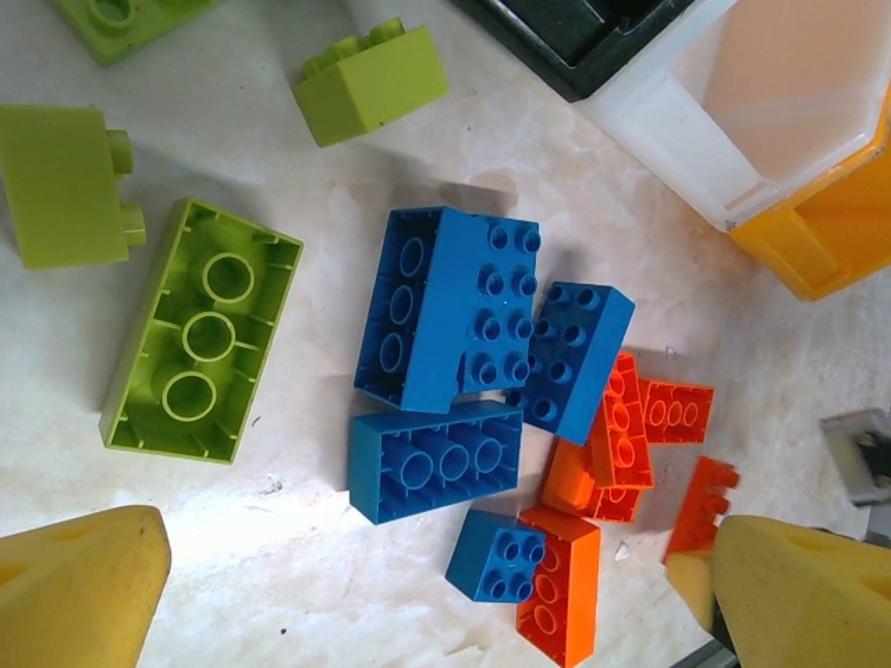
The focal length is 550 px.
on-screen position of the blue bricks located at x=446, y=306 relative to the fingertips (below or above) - Above.
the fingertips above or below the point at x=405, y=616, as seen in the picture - Above.
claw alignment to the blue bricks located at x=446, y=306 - Right by 0.1 inches, then up by 0.2 inches.
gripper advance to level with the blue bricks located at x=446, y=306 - 3.5 inches.
